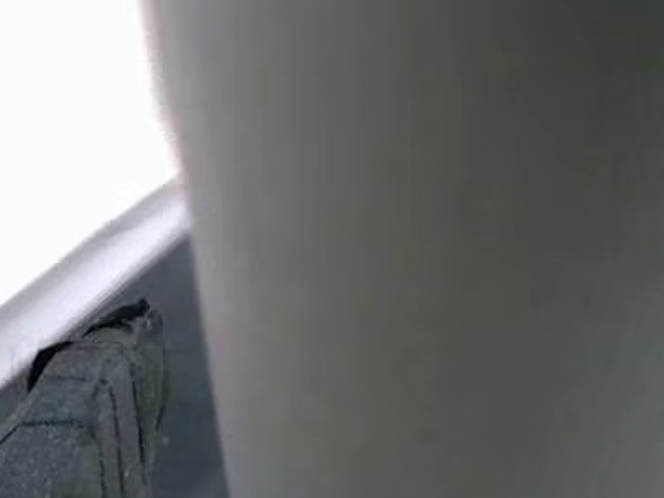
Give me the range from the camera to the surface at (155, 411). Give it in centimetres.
8.9 cm

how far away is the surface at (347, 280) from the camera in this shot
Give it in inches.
1.8 in

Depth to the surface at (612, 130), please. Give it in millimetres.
38 mm

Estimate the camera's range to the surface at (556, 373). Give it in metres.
0.047 m

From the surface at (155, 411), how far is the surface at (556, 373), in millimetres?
59 mm

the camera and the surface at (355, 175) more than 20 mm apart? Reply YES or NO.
YES

